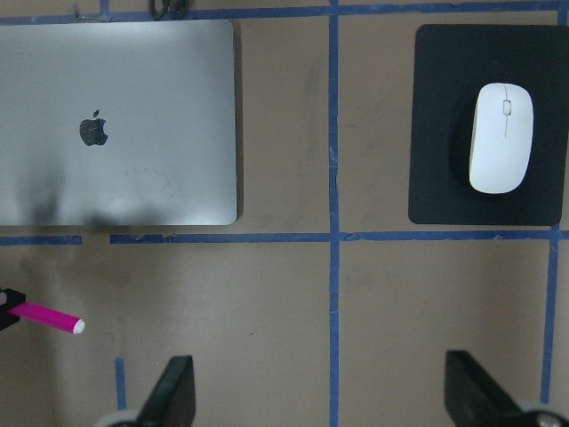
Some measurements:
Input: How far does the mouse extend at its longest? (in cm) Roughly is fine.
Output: 11
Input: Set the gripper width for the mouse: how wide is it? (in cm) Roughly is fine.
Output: 6
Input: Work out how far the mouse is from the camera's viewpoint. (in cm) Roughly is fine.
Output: 41
